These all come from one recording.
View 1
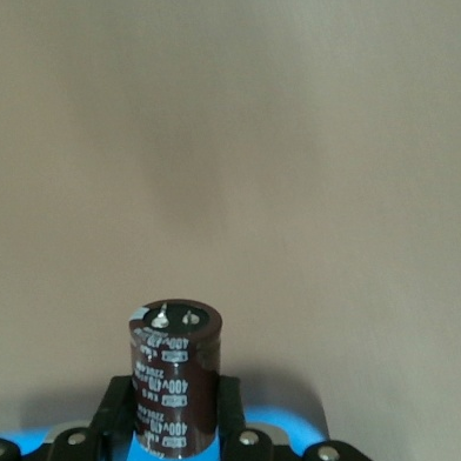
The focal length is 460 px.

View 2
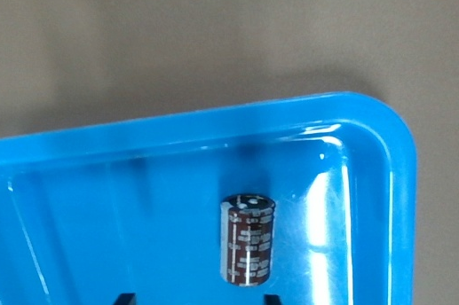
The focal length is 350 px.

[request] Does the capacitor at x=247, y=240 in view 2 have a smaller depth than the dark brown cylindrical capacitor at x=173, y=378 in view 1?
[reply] No.
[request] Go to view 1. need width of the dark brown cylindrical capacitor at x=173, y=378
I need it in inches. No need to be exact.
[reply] 1 in.
